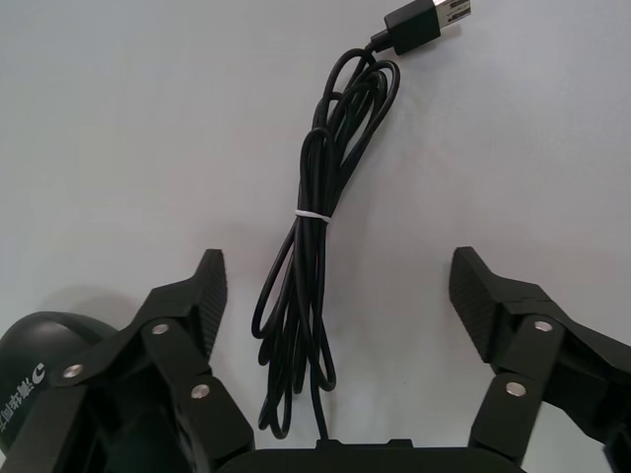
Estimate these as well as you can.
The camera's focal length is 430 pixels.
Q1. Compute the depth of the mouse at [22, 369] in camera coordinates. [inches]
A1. 6.7

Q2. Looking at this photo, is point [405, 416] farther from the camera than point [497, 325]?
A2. yep

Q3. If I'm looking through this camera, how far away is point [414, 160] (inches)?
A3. 6.4

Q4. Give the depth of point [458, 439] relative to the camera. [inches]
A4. 6.1

